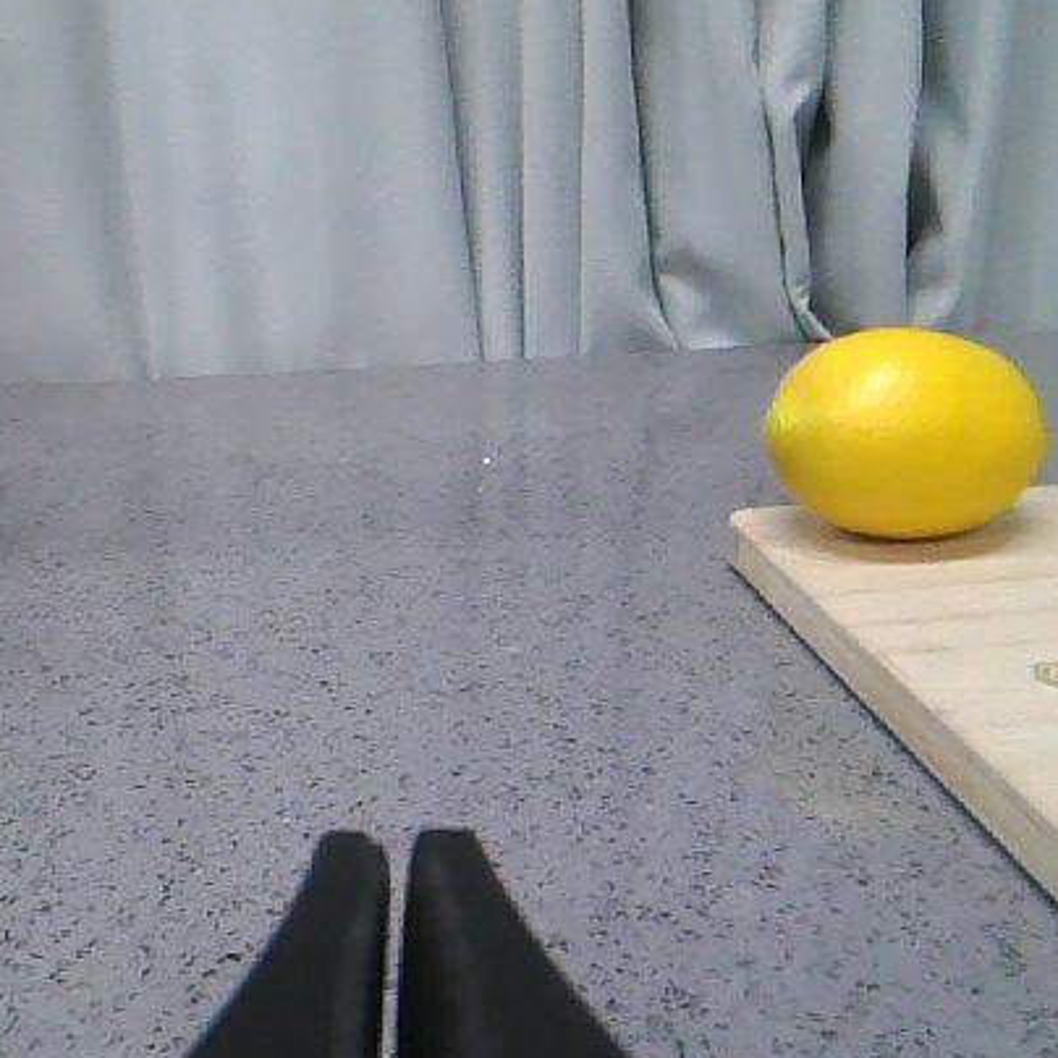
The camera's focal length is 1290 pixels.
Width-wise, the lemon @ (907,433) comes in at three inches.
